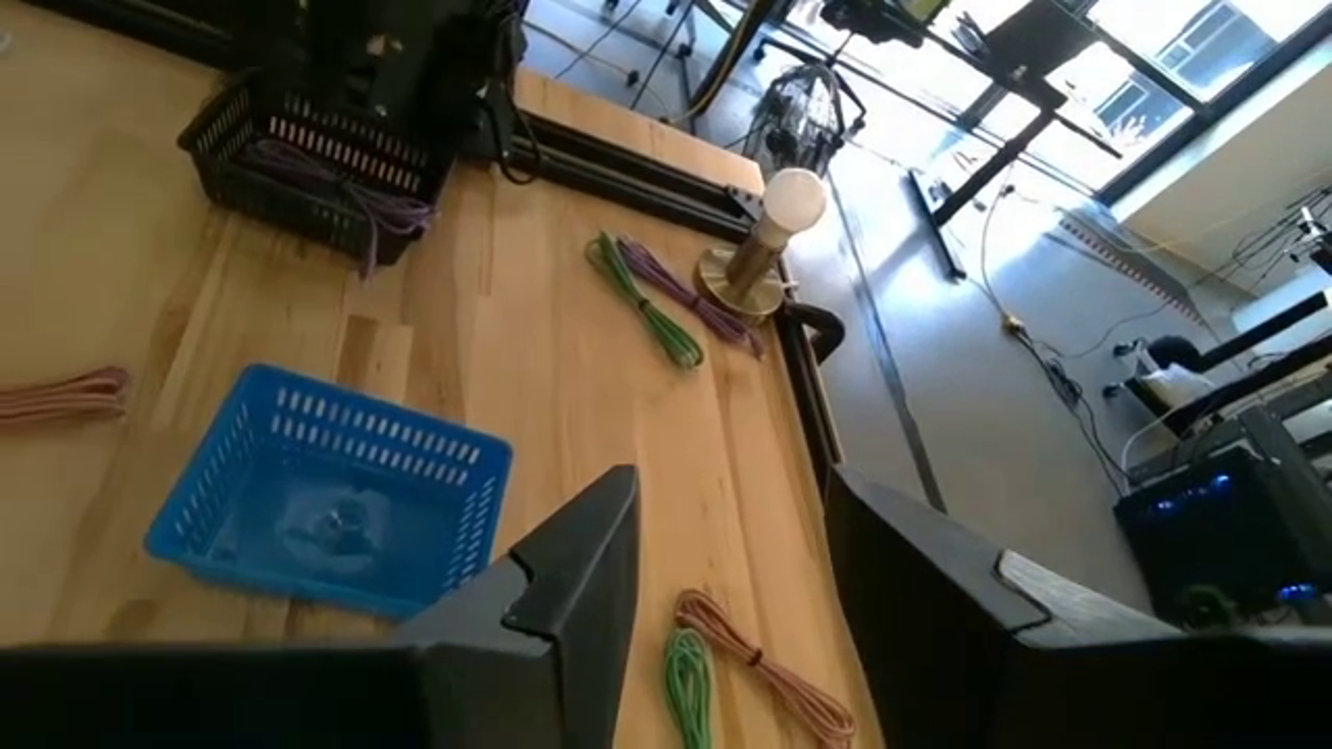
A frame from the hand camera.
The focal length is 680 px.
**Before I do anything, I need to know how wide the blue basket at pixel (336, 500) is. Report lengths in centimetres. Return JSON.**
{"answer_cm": 15.4}

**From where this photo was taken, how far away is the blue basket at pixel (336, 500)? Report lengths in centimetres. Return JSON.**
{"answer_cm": 40.4}

